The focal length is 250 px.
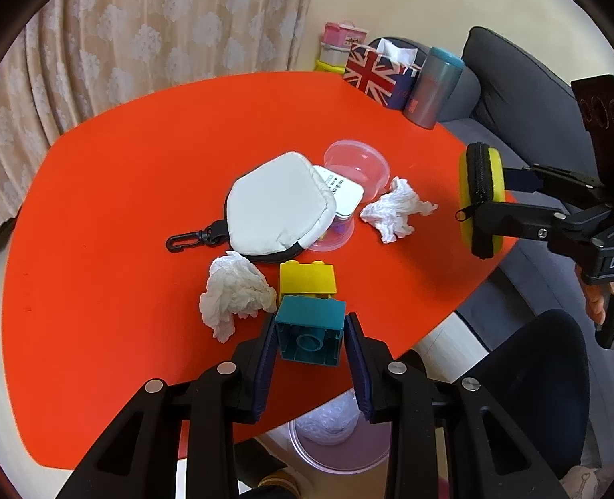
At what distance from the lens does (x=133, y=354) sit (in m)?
0.120

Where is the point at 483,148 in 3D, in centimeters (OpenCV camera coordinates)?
(10.8, -6.4, 11.4)

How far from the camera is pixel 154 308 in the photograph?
0.142 meters

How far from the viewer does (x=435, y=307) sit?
0.176 m

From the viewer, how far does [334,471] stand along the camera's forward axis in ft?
0.901

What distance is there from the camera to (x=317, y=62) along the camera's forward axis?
1213 millimetres

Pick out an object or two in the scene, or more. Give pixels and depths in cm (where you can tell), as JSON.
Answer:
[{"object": "white pouch", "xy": [277, 206], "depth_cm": 15.9}, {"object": "grey sofa", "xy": [529, 102]}, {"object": "teal brick", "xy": [311, 334], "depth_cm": 10.7}, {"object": "clear tub", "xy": [357, 162]}, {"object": "yellow brick", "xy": [307, 278], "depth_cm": 13.8}, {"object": "red table", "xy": [128, 190], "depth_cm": 19.4}]

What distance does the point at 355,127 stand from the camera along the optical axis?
31.9cm

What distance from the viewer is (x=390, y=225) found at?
20.1 centimetres

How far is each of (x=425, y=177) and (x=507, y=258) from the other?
39.3cm

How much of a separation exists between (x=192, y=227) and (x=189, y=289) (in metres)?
0.055

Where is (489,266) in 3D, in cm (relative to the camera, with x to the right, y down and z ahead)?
(19.9, 1.6, 21.5)

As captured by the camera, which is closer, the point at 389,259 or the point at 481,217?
the point at 481,217

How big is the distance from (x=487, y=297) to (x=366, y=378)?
0.728 meters

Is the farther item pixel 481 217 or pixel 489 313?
pixel 489 313

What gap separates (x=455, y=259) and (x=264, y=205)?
18.3 cm

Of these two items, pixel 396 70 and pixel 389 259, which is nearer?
pixel 389 259

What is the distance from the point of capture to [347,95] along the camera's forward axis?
397 millimetres
